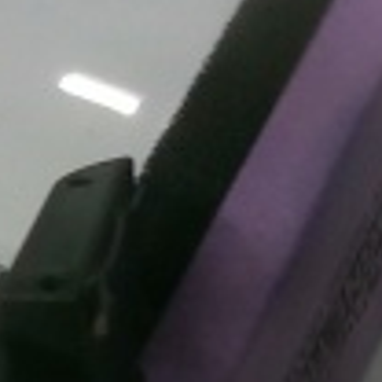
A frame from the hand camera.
Which of the two, the spot at column 38, row 34 or the spot at column 193, row 328, is further from the camera?
Answer:
the spot at column 38, row 34
Estimate how far from the lens the eraser at column 343, row 166 is. Measure in metres.
Answer:
about 0.095 m
The spot at column 108, row 27 is how far from the camera in metres?
Answer:
about 0.198 m
does the camera sit more than 0.091 m from the spot at column 148, row 89
Answer:
yep
hey which is further back, the spot at column 185, row 75 or the spot at column 101, row 280
Answer:
the spot at column 185, row 75
Check whether the distance from the camera to the spot at column 185, row 215 is below 0.04 m.
Answer:
nope
